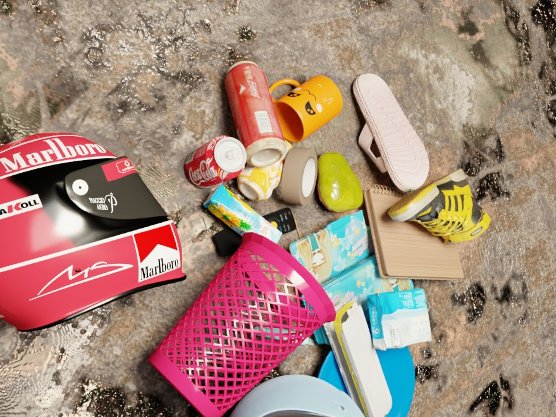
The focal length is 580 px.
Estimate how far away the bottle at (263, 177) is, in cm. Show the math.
Edge pixels: (236, 179), (280, 179)
True span parallel to the image plane ≈ 7.0 cm
Apparent span = 280 - 236 = 44 px
Depth = focal length * true span / apparent span = 580 * 7.0 / 44 = 92.3 cm
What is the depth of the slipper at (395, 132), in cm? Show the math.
Edge pixels: (353, 81), (419, 188)
True span parallel to the image plane ≈ 22.9 cm
Apparent span = sqrt((419 - 353)^2 + (188 - 81)^2) = 126 px
Depth = focal length * true span / apparent span = 580 * 22.9 / 126 = 105.4 cm
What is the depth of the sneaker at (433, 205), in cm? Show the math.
Edge pixels: (390, 217), (465, 174)
True span parallel to the image plane ≈ 15.2 cm
Apparent span = sqrt((465 - 390)^2 + (217 - 174)^2) = 86 px
Depth = focal length * true span / apparent span = 580 * 15.2 / 86 = 102.5 cm
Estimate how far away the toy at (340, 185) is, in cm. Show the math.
Edge pixels: (336, 152), (336, 212)
True span parallel to the image plane ≈ 10.4 cm
Apparent span = 212 - 152 = 60 px
Depth = focal length * true span / apparent span = 580 * 10.4 / 60 = 100.5 cm
